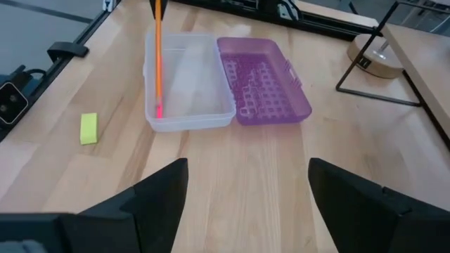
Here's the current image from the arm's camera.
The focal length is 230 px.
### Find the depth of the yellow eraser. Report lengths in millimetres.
312 millimetres

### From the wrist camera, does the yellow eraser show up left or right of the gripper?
left

